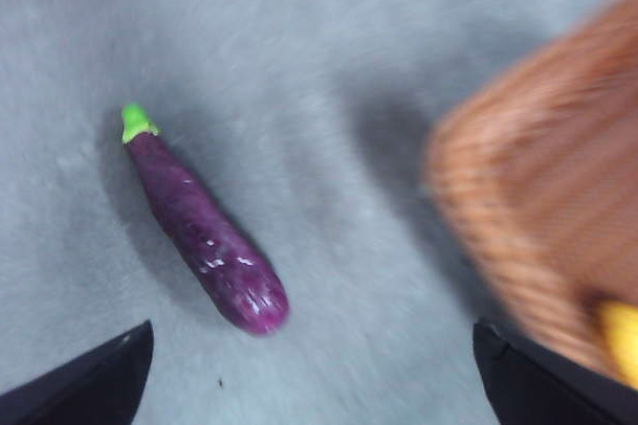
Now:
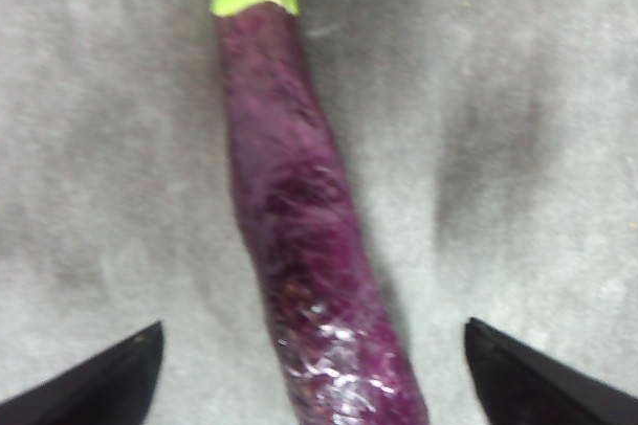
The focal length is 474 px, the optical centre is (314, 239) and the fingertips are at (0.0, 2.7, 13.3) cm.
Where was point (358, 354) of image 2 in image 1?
[230, 250]
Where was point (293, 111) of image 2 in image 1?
[167, 164]
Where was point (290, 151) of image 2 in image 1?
[170, 178]
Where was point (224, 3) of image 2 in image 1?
[127, 137]
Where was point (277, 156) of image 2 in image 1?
[165, 182]
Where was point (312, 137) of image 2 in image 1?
[178, 171]
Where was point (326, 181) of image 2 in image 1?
[189, 185]
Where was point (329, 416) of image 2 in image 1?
[228, 285]
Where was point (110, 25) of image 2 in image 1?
[78, 165]
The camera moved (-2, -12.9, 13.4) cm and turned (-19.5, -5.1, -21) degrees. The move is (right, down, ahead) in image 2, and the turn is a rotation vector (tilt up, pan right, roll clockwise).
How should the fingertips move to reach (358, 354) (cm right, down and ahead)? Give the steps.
Same point in image 1: (230, 250)
Lens distortion: small
Without the rotation = (230, 250) rotated by (19.5, 5.1, 21) degrees = (301, 62)
Shift in y = 62 - 354 = -292 px
Pixels from centre = 62 - 239 = -177 px
Depth = (focal length * move down - pixels from centre * move ahead) / shift = (474 * (-12.9) - (-177) * 13.4) / (-292) = (-6114.6 - (-2371.8)) / (-292) = -3742.8 / (-292) = 12.8 cm
Right of the camera = (x - centre x) * depth / focal length = (358 - 314) * 12.8 / 474 = 1.2 cm
Down from the camera = (y - centre y) * depth / focal length = (354 - 239) * 12.8 / 474 = 3.1 cm
Offset = (right, down, depth) - fingertips = (1.2, 3.1, 12.8) - (0.0, 2.7, 13.3) = (1.2, 0.4, -0.5) cm
Would closing now pinch that exact spot? yes
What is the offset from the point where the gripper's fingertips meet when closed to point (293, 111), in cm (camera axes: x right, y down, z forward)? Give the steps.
Same point in image 1: (167, 164)
Lens distortion: small
Without the rotation = (167, 164) rotated by (19.5, 5.1, 21) degrees = (267, -59)
Shift in y = -59 - 111 = -170 px
Pixels from centre = -59 - 239 = -298 px
Depth = (focal length * move down - pixels from centre * move ahead) / shift = (474 * (-12.9) - (-298) * 13.4) / (-170) = (-6114.6 - (-3993.2)) / (-170) = -2121.4 / (-170) = 12.5 cm
Right of the camera = (x - centre x) * depth / focal length = (293 - 314) * 12.5 / 474 = -0.6 cm
Down from the camera = (y - centre y) * depth / focal length = (111 - 239) * 12.5 / 474 = -3.4 cm
Offset = (right, down, depth) - fingertips = (-0.6, -3.4, 12.5) - (0.0, 2.7, 13.3) = (-0.6, -6.1, -0.8) cm
Would closing now pinch that exact spot? no
